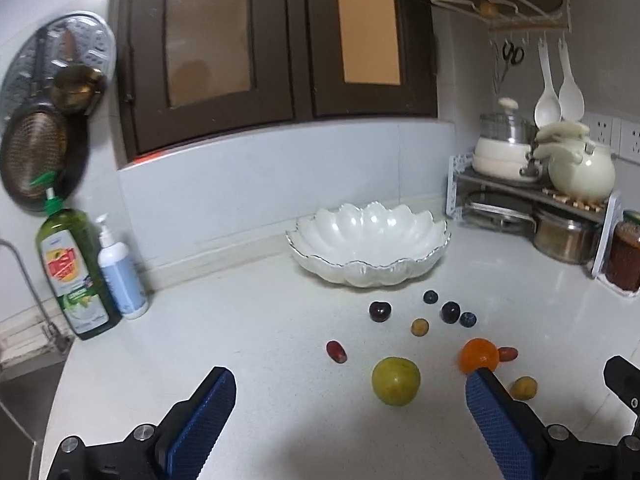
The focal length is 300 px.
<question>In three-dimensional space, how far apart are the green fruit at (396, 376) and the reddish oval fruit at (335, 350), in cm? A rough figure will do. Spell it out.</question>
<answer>ten centimetres</answer>
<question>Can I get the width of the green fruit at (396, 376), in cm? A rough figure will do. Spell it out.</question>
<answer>five centimetres</answer>
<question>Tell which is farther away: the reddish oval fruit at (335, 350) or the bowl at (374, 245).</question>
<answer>the bowl</answer>
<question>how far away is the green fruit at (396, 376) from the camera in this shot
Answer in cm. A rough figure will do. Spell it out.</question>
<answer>twenty-eight centimetres</answer>
